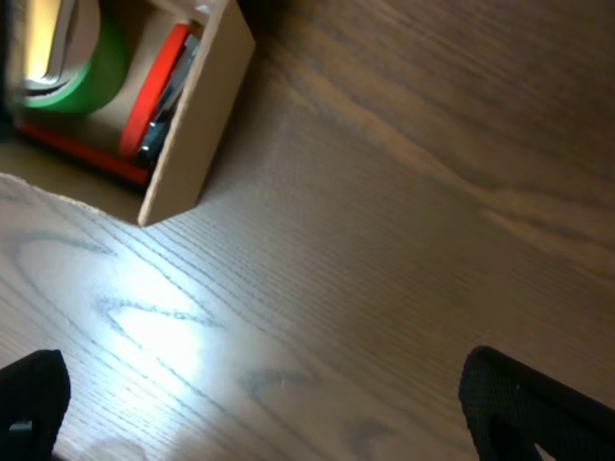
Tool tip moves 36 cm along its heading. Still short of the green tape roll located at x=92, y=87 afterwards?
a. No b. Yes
a.
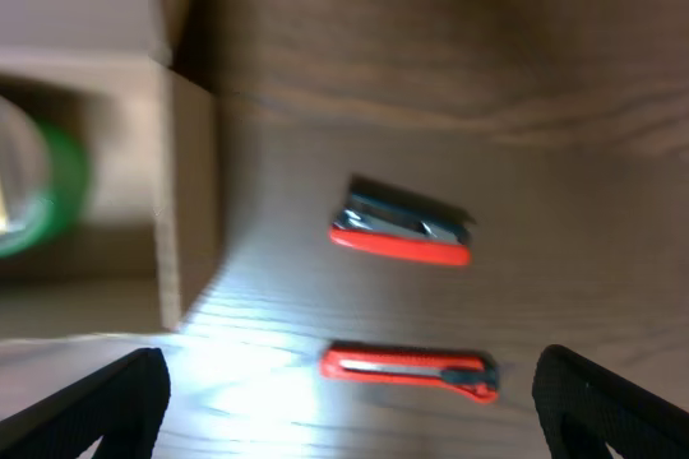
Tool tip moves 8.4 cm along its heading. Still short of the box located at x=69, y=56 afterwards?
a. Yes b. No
a.
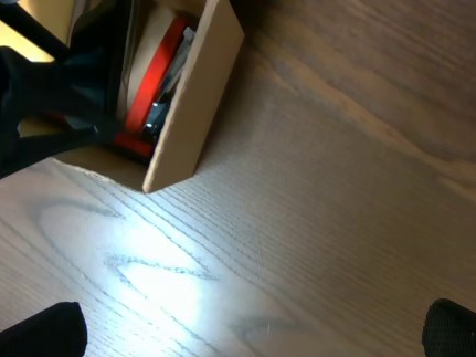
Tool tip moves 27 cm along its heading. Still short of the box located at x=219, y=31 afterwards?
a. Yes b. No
b.
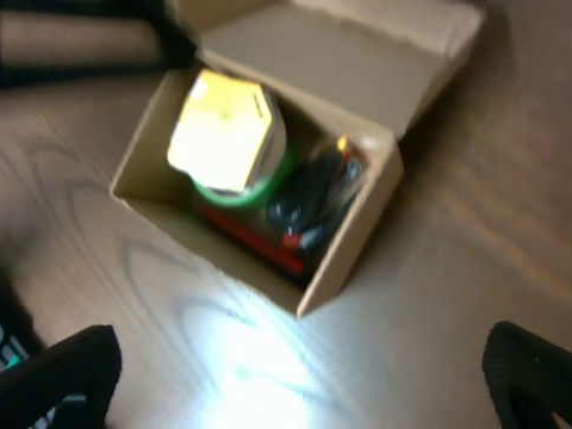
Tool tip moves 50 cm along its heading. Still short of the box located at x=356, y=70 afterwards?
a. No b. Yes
a.
